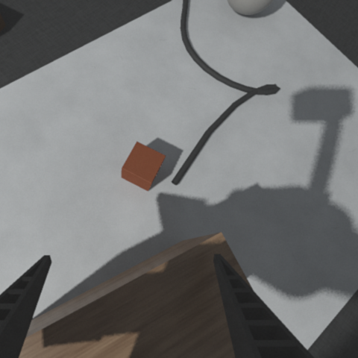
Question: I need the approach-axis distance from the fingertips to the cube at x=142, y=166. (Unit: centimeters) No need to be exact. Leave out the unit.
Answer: 9

